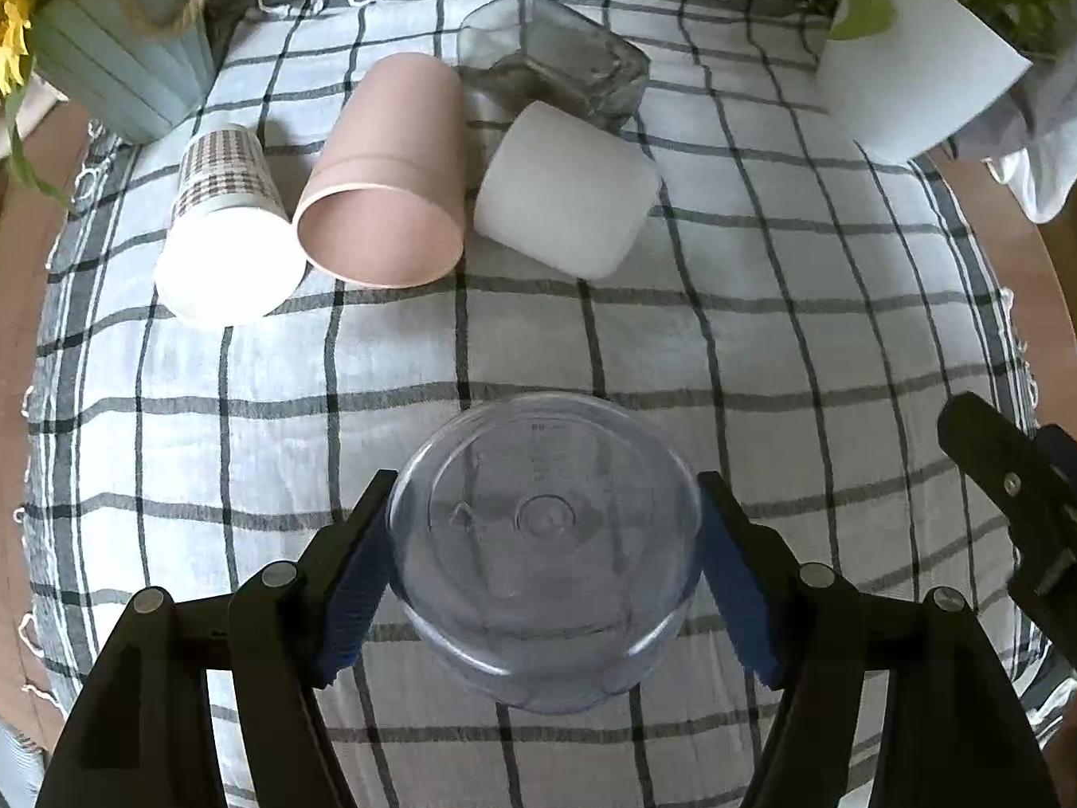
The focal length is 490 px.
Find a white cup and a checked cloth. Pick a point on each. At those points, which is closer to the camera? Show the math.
White cup: at (568, 194), depth ~ 18.8 cm
Checked cloth: at (802, 299), depth ~ 24.6 cm
Comparison: 18.8 < 24.6
Answer: white cup
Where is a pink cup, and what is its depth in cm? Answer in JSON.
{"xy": [377, 155], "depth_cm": 17.0}
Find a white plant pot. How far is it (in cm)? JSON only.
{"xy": [913, 83], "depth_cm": 21.7}
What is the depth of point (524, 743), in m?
0.17
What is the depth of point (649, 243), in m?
0.25
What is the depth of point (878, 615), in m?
0.06
